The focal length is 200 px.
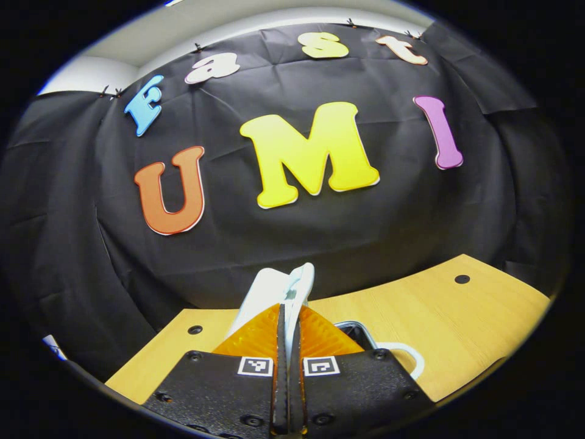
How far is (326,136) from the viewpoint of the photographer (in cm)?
46.6

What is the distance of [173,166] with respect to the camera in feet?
1.67

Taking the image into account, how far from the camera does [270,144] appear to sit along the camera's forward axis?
47.8 centimetres

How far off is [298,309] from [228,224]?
43.8cm

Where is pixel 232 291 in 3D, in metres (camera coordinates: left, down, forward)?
(0.187, 0.253, 0.544)

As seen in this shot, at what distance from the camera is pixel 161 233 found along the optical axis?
0.53 m

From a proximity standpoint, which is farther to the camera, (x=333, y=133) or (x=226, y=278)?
(x=226, y=278)

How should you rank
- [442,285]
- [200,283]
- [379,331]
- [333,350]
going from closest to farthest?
[333,350] < [379,331] < [442,285] < [200,283]

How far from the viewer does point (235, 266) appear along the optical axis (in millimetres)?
529

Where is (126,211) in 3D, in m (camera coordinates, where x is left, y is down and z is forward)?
(0.608, -0.037, 0.513)

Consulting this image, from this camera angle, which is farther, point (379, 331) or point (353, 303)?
point (353, 303)

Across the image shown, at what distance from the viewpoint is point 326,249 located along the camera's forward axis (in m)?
0.50

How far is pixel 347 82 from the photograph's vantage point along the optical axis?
17.42 inches

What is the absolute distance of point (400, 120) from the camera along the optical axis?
444mm

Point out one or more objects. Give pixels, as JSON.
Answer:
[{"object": "white tube", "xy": [275, 293]}]

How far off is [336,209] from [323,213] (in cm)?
3.6

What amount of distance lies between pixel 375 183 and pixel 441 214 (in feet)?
0.85

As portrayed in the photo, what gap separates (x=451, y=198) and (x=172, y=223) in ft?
2.93
